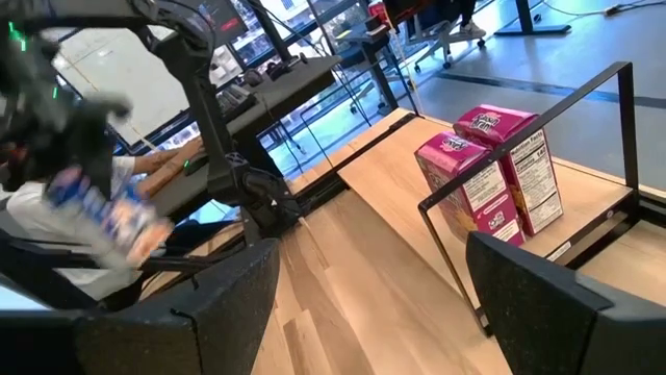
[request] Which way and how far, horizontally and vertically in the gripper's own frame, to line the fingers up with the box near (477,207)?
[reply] right by 110 millimetres and down by 65 millimetres
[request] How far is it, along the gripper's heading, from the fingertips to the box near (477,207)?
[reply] 176 millimetres
